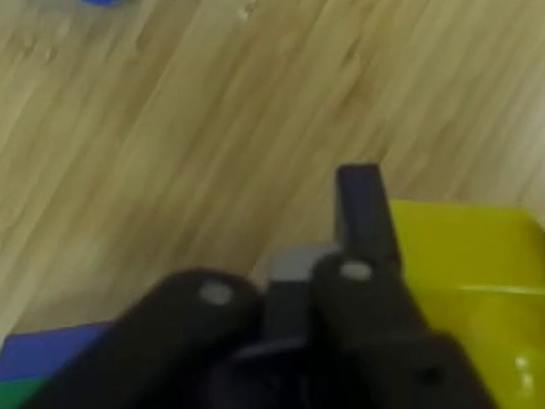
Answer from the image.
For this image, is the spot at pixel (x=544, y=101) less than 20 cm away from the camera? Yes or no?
No.
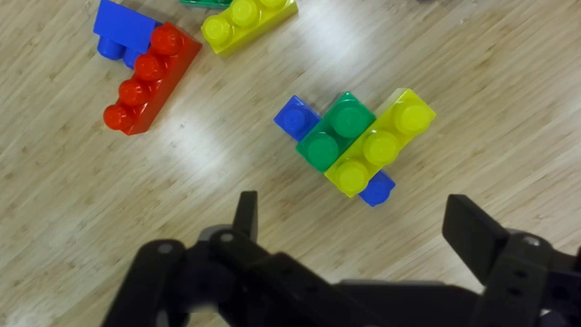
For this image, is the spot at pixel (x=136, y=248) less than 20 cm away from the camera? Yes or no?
No.
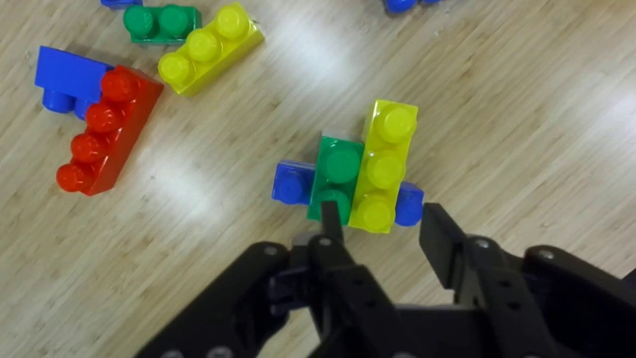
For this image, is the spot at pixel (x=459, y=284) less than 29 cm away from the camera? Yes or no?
Yes.
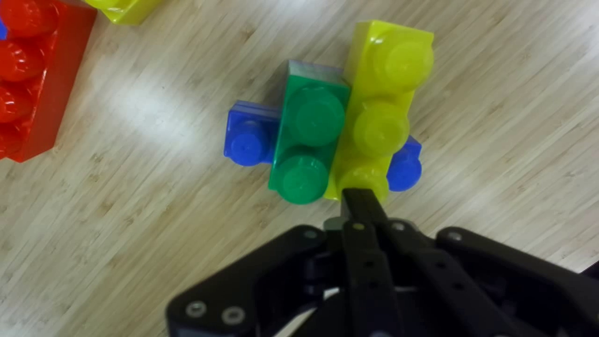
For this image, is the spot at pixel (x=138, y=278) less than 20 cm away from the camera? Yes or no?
No.
